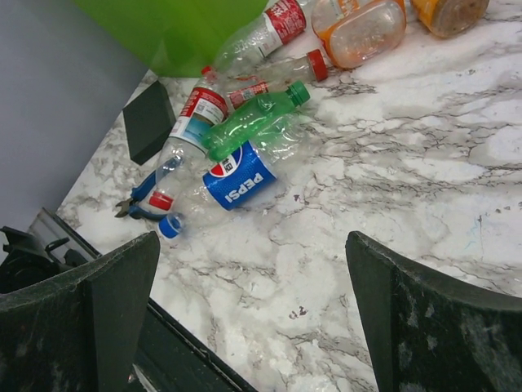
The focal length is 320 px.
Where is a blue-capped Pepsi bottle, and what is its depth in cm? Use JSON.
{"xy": [204, 206], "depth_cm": 46.7}
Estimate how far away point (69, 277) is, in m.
0.10
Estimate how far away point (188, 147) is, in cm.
47.0
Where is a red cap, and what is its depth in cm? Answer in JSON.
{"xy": [316, 59], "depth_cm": 43.4}
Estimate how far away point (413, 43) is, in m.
0.41
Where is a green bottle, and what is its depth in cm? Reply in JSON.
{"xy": [227, 136], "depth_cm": 42.9}
